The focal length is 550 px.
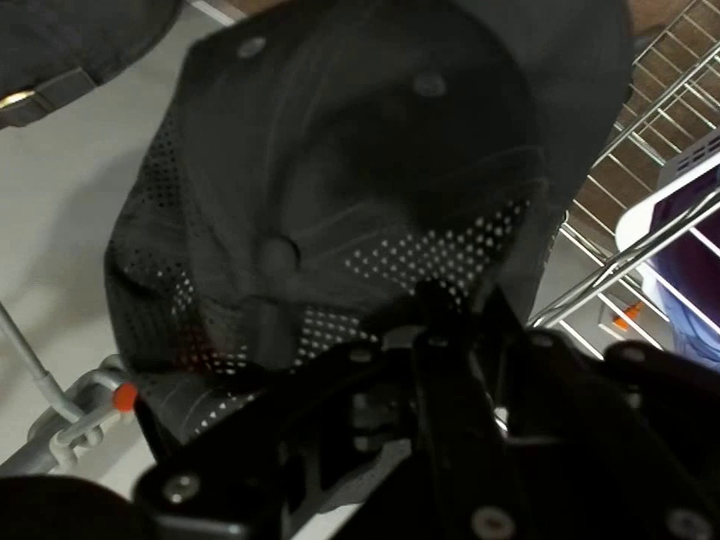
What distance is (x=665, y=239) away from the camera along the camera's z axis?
277 mm

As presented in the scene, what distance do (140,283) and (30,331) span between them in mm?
523

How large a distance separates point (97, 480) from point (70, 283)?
0.257 m

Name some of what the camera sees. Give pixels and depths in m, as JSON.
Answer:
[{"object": "cap", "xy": [358, 149], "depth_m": 0.170}]

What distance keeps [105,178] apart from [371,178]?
0.750 meters

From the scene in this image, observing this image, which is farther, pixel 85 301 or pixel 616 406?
pixel 85 301

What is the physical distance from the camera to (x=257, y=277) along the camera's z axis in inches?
7.14

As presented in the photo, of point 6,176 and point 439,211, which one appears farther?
point 6,176

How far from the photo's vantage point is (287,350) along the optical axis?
0.178 meters

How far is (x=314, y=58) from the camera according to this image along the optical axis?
174 mm

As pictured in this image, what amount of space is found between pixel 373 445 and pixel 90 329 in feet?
2.055

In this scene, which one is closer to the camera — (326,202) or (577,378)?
(577,378)

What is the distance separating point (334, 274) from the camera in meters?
0.172

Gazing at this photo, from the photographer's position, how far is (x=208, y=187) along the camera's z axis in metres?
0.186

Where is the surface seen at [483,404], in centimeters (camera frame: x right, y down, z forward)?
(2.2, 2.4, 9.7)

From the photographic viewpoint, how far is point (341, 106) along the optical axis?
0.171 metres

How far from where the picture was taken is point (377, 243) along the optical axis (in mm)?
167

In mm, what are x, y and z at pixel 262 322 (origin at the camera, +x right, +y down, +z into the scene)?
(-32, 17, 180)
